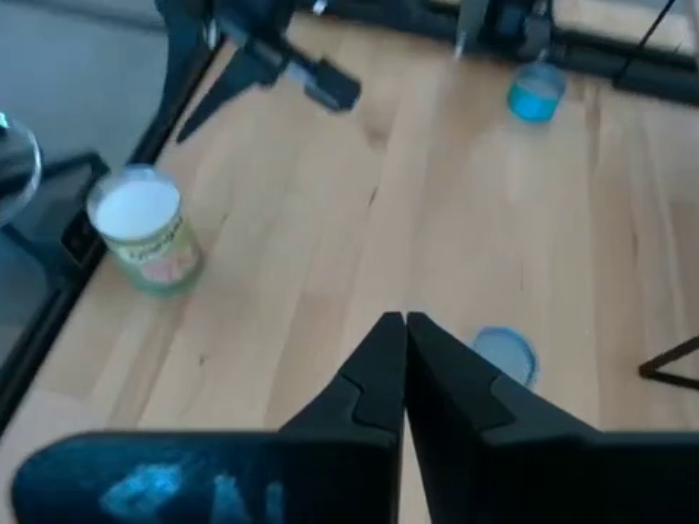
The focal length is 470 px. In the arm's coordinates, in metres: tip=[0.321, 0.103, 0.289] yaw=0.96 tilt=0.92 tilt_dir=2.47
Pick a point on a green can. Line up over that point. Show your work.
Green can: at (134, 198)
Going straight down, the gripper lands at: (340, 485)
Gap right in the image ≈ -0.170 m
Gap up in the image ≈ 0.189 m
Image right, in the arm's axes = (cos(yaw), sin(yaw)) = (cos(0.96), sin(0.96)) = (0.574, 0.819)
Image up, in the arm's axes = (-sin(yaw), cos(yaw)) = (-0.819, 0.574)
Move = gap right × image right + gap up × image up = -0.170 × (0.574, 0.819) + 0.189 × (-0.819, 0.574) = (-0.252, -0.031) m
New position = tip + move = (0.321, 0.103) + (-0.252, -0.031) = (0.069, 0.072) m
Distance to move = √((-0.252)² + (-0.031)²) = 0.254 m
Lined up before moving (within 0.02 m)? 0.254 ≥ 0.02, so no
